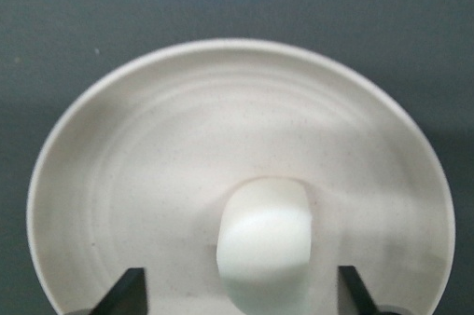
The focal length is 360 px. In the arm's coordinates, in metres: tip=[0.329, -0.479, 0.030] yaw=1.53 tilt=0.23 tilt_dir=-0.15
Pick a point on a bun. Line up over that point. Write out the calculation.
Bun: pixel (265, 251)
Where the gripper would land: (243, 293)
Error right in the image ≈ 0.010 m
Error up in the image ≈ 0.025 m
Image right, in the arm's axes = (cos(yaw), sin(yaw)) = (cos(1.53), sin(1.53)) = (0.041, 0.999)
Image up, in the arm's axes = (-sin(yaw), cos(yaw)) = (-0.999, 0.041)
Move = error right × image right + error up × image up = 0.010 × (0.041, 0.999) + 0.025 × (-0.999, 0.041) = (-0.025, 0.011) m
New position = tip + move = (0.329, -0.479) + (-0.025, 0.011) = (0.304, -0.468) m
Length of the move = √((-0.025)² + 0.011²) = 0.027 m
Lined up before the move (within 0.02 m)? 0.027 ≥ 0.02, so no
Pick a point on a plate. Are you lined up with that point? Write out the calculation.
Plate: pixel (132, 171)
Where the gripper would land: (243, 293)
Error right in the image ≈ -0.057 m
Error up in the image ≈ 0.048 m
Image right, in the arm's axes = (cos(yaw), sin(yaw)) = (cos(1.53), sin(1.53)) = (0.041, 0.999)
Image up, in the arm's axes = (-sin(yaw), cos(yaw)) = (-0.999, 0.041)
Move = error right × image right + error up × image up = -0.057 × (0.041, 0.999) + 0.048 × (-0.999, 0.041) = (-0.050, -0.055) m
New position = tip + move = (0.329, -0.479) + (-0.050, -0.055) = (0.279, -0.534) m
Length of the move = √((-0.050)² + (-0.055)²) = 0.074 m
Lined up (within 0.02 m)? 0.074 ≥ 0.02, so no
